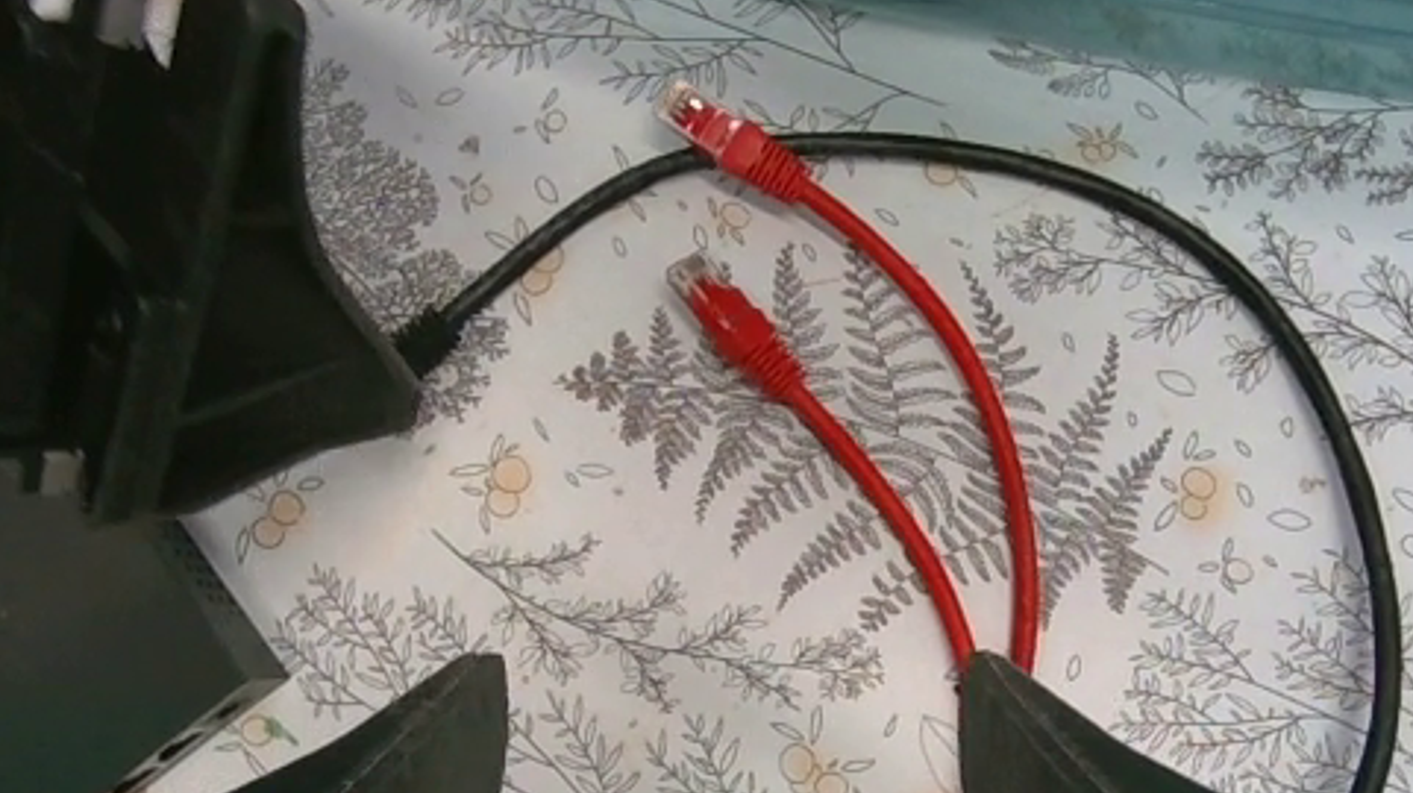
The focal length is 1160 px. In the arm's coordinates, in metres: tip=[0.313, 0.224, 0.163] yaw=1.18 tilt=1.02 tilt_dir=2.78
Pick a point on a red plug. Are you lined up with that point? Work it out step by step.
Red plug: pixel (735, 327)
Going straight down, the gripper lands at: (765, 690)
Error right in the picture ≈ -0.007 m
Error up in the picture ≈ 0.091 m
Picture right, in the arm's axes = (cos(yaw), sin(yaw)) = (cos(1.18), sin(1.18)) = (0.381, 0.925)
Picture up, in the arm's axes = (-sin(yaw), cos(yaw)) = (-0.925, 0.381)
Move = error right × picture right + error up × picture up = -0.007 × (0.381, 0.925) + 0.091 × (-0.925, 0.381) = (-0.087, 0.028) m
Goal = tip + move = (0.313, 0.224) + (-0.087, 0.028) = (0.226, 0.252) m
Distance to move = √((-0.087)² + 0.028²) = 0.091 m
Lined up (within 0.02 m)? 0.091 ≥ 0.02, so no
